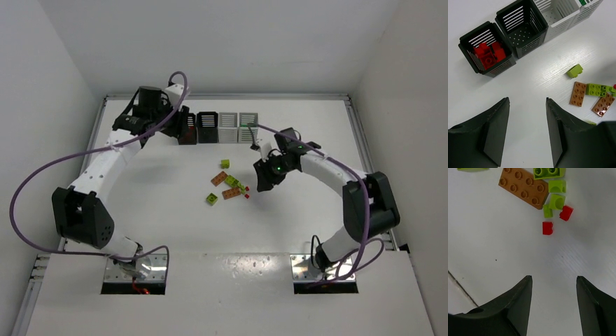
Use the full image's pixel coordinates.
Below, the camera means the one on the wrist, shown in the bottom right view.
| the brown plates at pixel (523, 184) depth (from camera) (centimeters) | 19.5 |
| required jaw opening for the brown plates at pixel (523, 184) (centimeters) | 3.2 |
